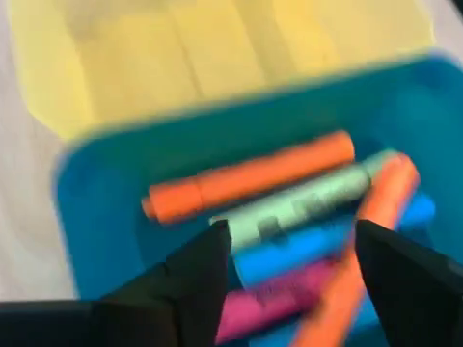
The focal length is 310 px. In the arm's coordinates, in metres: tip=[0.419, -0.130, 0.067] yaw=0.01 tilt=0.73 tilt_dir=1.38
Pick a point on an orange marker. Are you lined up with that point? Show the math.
Orange marker: at (193, 194)
Where the gripper would land if lowered vertically: (265, 249)
Gap right in the picture ≈ -0.037 m
Gap up in the picture ≈ 0.026 m
Picture right, in the arm's axes = (cos(yaw), sin(yaw)) = (cos(0.01), sin(0.01)) = (1.000, 0.010)
Picture up, in the arm's axes = (-sin(yaw), cos(yaw)) = (-0.010, 1.000)
Move = gap right · picture right + gap up · picture up = -0.037 · (1.000, 0.010) + 0.026 · (-0.010, 1.000) = (-0.037, 0.026) m
New position = tip + move = (0.419, -0.130) + (-0.037, 0.026) = (0.382, -0.104) m
Length of the move = √((-0.037)² + 0.026²) = 0.045 m
Lined up (within 0.02 m)? 0.045 ≥ 0.02, so no
